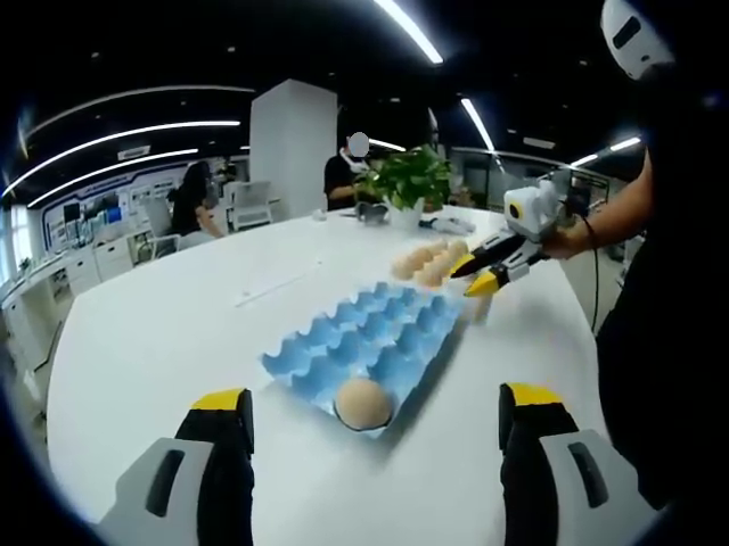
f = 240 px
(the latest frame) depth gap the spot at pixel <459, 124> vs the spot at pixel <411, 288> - 393 centimeters
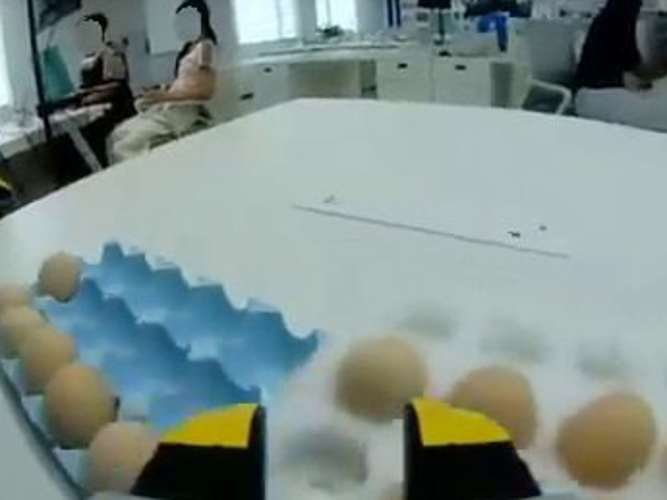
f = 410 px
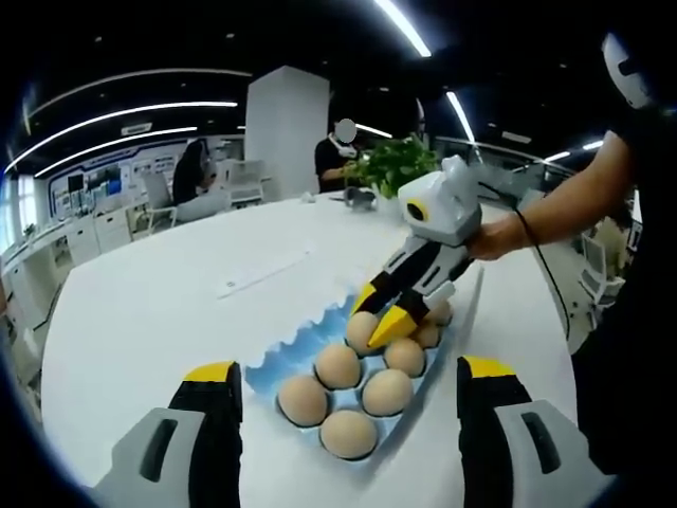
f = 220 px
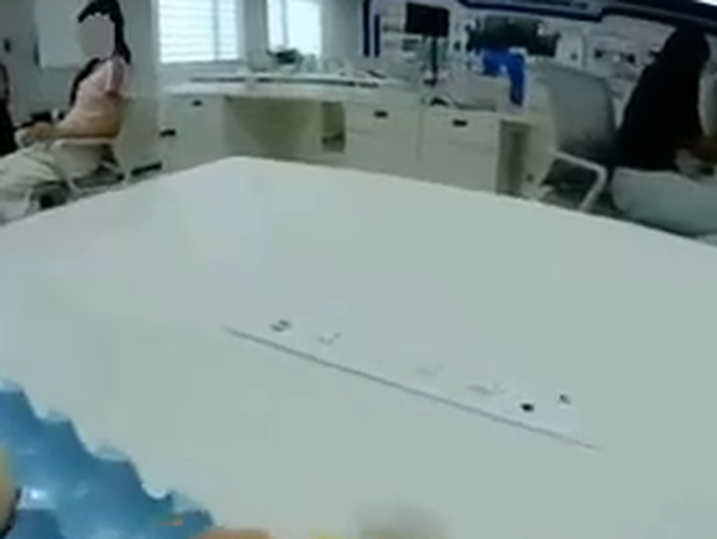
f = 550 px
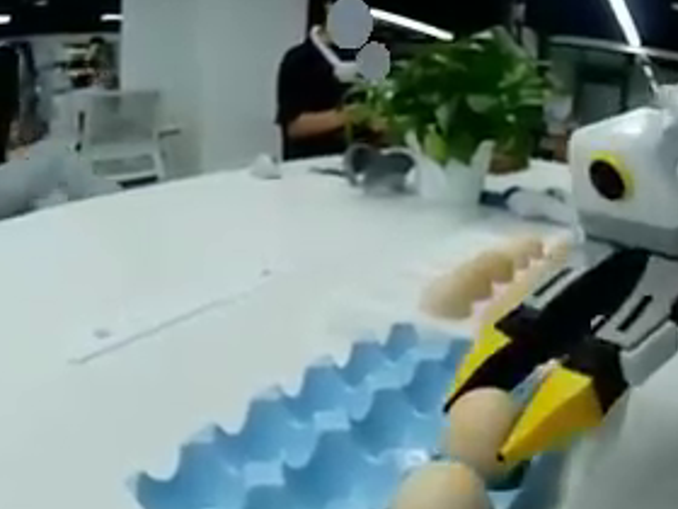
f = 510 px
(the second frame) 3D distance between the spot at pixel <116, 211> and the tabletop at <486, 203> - 45 centimeters
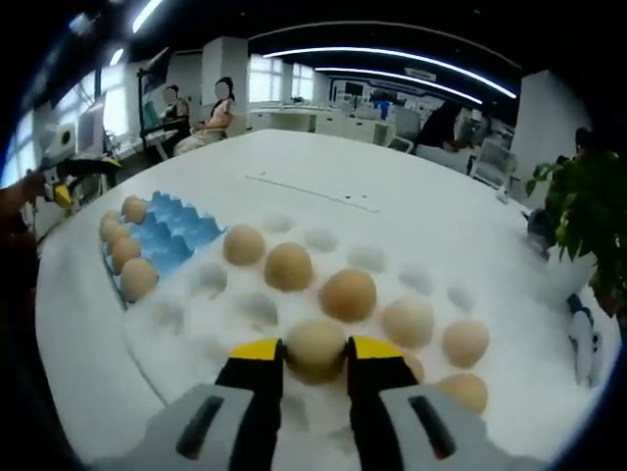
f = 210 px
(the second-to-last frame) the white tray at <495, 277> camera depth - 46 centimeters
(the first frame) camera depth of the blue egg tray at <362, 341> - 25 centimeters
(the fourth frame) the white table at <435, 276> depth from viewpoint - 56 centimeters
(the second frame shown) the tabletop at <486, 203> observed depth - 40 centimeters
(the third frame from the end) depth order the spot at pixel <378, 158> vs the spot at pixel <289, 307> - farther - the spot at pixel <378, 158>
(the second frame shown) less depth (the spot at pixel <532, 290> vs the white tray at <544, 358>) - the white tray at <544, 358>
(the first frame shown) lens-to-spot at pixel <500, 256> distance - 34 centimeters
